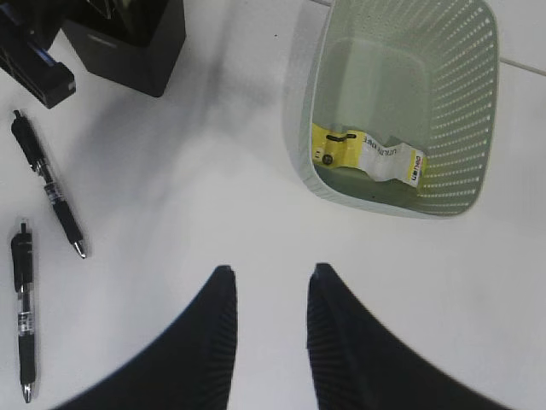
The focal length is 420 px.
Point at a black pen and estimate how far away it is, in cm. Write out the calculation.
Pixel: (21, 128)
Opposite edges: (16, 118), (85, 257)
Size in pixels = sqrt((85 - 16)**2 + (257 - 118)**2) = 155 px
Actual size ~ 13.9 cm
Distance from the camera = focal length * actual size / size in pixels = 420 * 13.9 / 155 = 37.7 cm
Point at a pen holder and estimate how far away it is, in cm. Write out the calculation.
Pixel: (137, 64)
Opposite edges: (78, 54), (182, 46)
Size in pixels = sqrt((182 - 78)**2 + (54 - 46)**2) = 104 px
Actual size ~ 9.1 cm
Distance from the camera = focal length * actual size / size in pixels = 420 * 9.1 / 104 = 36.8 cm
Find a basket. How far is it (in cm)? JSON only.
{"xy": [404, 72], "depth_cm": 45.3}
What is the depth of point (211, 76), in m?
0.420
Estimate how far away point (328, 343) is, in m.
0.090
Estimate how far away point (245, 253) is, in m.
0.395
